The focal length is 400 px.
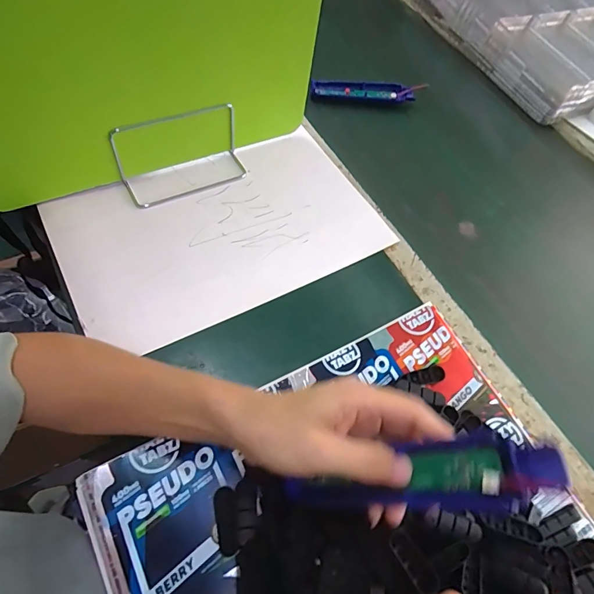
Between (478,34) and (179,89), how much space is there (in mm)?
620

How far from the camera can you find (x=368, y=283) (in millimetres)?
483

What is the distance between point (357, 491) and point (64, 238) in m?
0.398

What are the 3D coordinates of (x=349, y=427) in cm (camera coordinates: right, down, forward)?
(3.4, 8.5, 25.9)

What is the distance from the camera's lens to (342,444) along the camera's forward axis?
0.248m

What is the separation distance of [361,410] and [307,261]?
0.802 ft

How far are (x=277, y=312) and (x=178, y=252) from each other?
0.133m

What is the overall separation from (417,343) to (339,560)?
216mm

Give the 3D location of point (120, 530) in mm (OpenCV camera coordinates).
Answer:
(-135, 179, 305)

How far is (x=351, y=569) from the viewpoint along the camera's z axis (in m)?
0.287

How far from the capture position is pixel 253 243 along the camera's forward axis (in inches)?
18.86

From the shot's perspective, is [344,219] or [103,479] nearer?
[103,479]

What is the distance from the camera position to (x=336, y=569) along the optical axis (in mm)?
289

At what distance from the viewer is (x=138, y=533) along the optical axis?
30.7 centimetres

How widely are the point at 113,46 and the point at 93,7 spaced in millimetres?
78

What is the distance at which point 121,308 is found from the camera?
41.5cm

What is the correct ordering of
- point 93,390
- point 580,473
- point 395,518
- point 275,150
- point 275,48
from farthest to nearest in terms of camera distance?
point 275,150, point 275,48, point 580,473, point 93,390, point 395,518

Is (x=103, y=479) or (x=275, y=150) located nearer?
(x=103, y=479)

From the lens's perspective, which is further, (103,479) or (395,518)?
(103,479)

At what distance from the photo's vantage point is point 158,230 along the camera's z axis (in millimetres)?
471

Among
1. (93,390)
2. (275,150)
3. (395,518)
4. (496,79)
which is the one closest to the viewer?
(395,518)

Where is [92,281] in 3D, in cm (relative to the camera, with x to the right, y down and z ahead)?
(-21.7, -1.7, 42.3)

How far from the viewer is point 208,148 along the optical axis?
575mm
